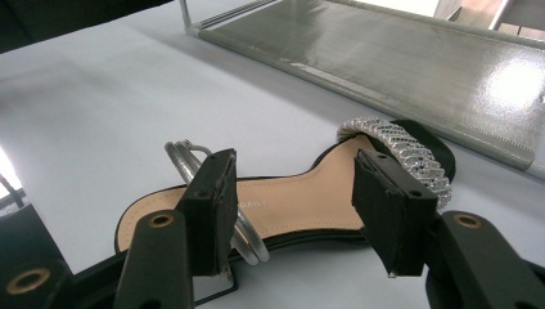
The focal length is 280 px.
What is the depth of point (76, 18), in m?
1.08
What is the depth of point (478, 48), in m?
0.37
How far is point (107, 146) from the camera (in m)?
0.27
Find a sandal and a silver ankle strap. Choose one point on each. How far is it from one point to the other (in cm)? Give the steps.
Sandal: at (296, 209), depth ≈ 16.8 cm
Silver ankle strap: at (415, 157), depth ≈ 17.3 cm
Offset across the image ≈ 8.1 cm
Depth offset = 17.3 - 16.8 = 0.5 cm
Total distance = √(offset across the image² + depth offset²) = √(8.1² + 0.5²) = 8.1 cm
